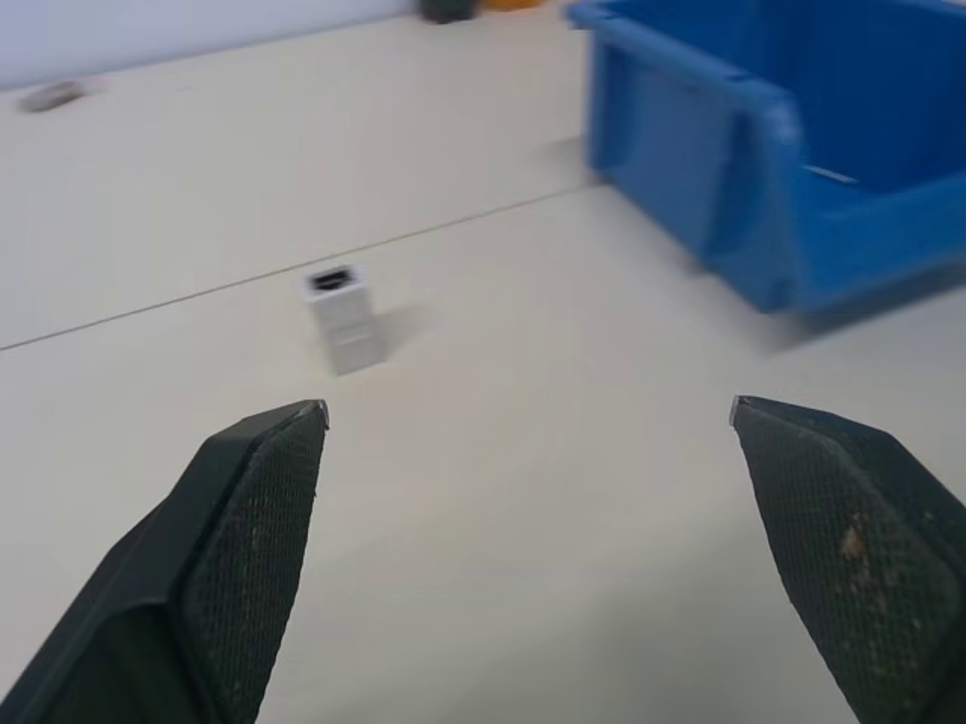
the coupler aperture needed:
2.0cm
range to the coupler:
20.8cm
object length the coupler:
3.7cm
